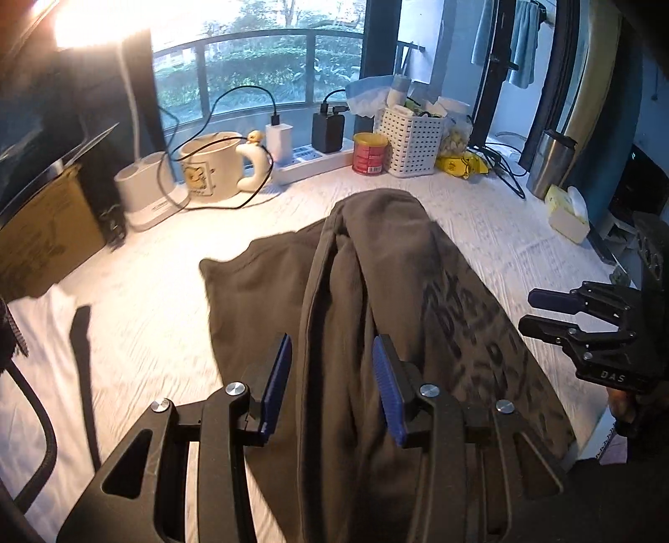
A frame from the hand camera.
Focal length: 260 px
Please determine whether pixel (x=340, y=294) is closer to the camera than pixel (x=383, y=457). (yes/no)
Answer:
No
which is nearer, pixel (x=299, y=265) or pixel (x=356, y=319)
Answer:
Pixel (x=356, y=319)
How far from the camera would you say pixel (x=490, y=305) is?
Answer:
0.224 m
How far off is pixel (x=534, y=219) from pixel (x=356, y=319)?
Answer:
0.422 m
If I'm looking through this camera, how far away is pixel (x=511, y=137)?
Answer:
1.571 m
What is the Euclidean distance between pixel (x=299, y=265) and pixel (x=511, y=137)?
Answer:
2.394 m
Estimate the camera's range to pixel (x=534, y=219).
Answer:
0.361 m
